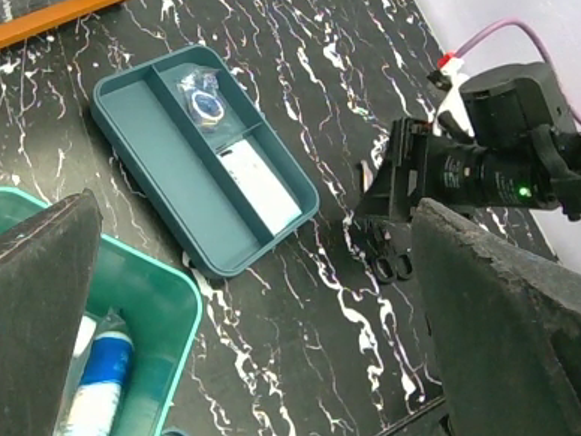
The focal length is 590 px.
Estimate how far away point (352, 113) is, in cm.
73.1
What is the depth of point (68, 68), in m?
0.56
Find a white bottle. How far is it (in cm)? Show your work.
Pixel: (95, 406)
Endpoints: (80, 385), (120, 397)
Apparent size = √((120 - 80)² + (397 - 385)²) = 42 px
Real size ≈ 2.8 cm
Depth = focal length · real size / apparent size = 590 · 2.8 / 42 = 39.3 cm
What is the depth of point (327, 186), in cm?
64.9
